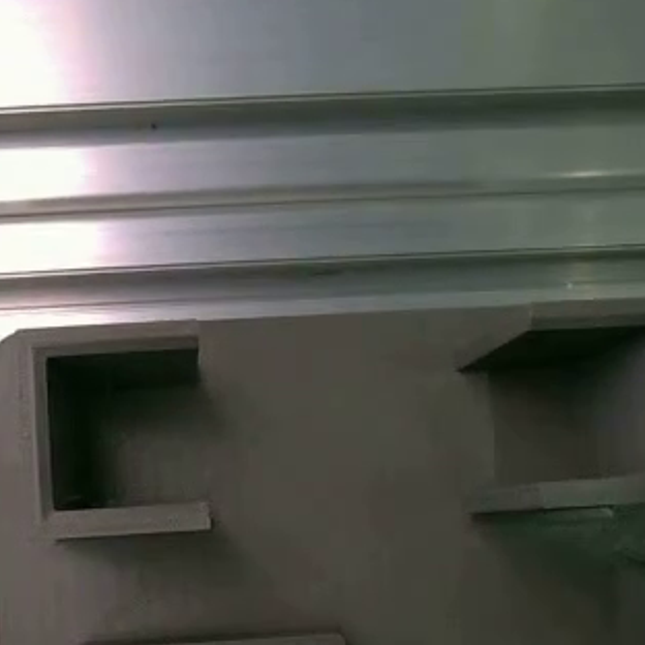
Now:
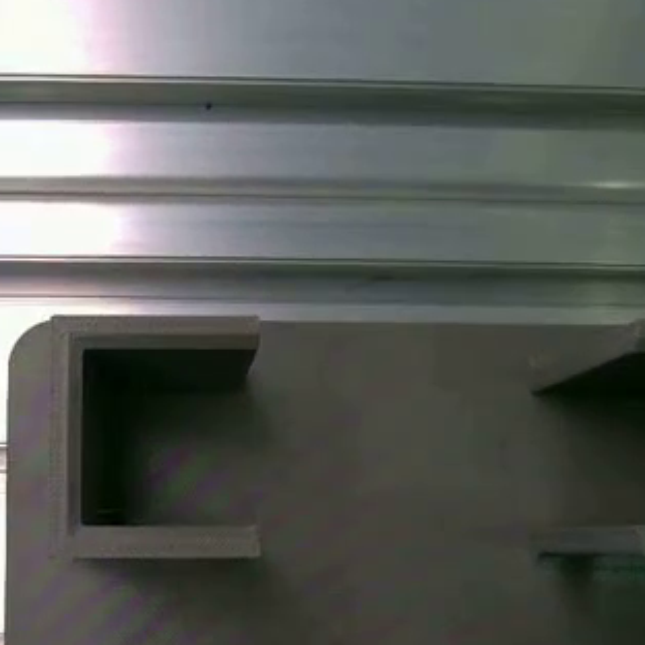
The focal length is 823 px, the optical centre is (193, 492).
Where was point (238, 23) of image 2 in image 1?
[175, 49]
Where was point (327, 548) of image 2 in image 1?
[281, 521]
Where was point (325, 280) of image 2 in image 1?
[268, 278]
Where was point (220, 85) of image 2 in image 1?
[162, 107]
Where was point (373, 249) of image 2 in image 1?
[309, 248]
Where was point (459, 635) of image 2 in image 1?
[405, 592]
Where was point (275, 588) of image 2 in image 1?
[237, 559]
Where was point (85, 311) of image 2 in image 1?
[48, 322]
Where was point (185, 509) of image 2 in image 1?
[151, 493]
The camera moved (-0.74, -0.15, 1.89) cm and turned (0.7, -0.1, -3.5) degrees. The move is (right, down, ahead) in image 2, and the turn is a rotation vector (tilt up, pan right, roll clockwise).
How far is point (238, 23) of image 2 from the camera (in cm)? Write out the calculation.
In image 1: (175, 49)
Lens distortion: small
Corrected for the turn = (175, 49) rotated by (-0.7, 0.1, 3.5) degrees = (203, 62)
Disparity in y = 62 − 23 = 39 px
Pixels from centre = 62 − 492 = -430 px
Depth = (focal length × move down − pixels from centre × move ahead) / disparity = (823 × (-0.15) − (-430) × 1.89) / 39 = (-123.45 − (-812.7)) / 39 = 689.25 / 39 = 17.7 cm
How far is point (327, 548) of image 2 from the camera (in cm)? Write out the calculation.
In image 1: (281, 521)
Lens distortion: small
Corrected for the turn = (281, 521) rotated by (-0.7, 0.1, 3.5) degrees = (280, 536)
Disparity in x = 280 − 327 = -47 px
Pixels from centre = 280 − 193 = 87 px
Depth = (focal length × move right − pixels from centre × move ahead) / disparity = (823 × (-0.74) − 87 × 1.89) / (-47) = (-609.02 − 164.43) / (-47) = -773.45 / (-47) = 16.5 cm
